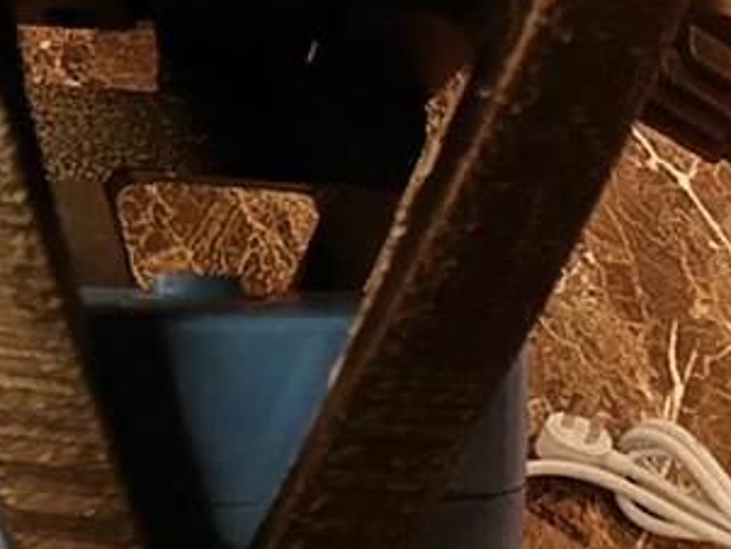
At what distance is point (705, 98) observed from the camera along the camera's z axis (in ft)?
0.358

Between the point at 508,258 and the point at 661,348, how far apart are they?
46.6cm

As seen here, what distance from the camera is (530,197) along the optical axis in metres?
0.053

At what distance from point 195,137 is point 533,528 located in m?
0.347

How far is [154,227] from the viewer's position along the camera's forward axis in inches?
17.01

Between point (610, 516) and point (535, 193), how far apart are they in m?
0.399

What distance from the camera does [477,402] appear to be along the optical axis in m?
0.058

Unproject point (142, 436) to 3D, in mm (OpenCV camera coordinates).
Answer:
(-17, 13, 63)

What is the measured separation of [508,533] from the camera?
0.232 ft

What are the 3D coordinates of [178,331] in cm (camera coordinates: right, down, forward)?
(-1.4, 0.5, 6.4)

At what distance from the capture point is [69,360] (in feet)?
0.168

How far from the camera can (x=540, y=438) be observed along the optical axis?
1.331 ft

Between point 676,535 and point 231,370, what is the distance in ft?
1.315

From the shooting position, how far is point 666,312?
1.652 feet

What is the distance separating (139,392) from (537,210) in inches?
1.30

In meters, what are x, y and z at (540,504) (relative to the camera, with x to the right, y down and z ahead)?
(0.090, 0.115, 0.405)

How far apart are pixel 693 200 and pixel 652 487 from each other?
0.250 meters

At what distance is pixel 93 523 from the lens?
0.178ft
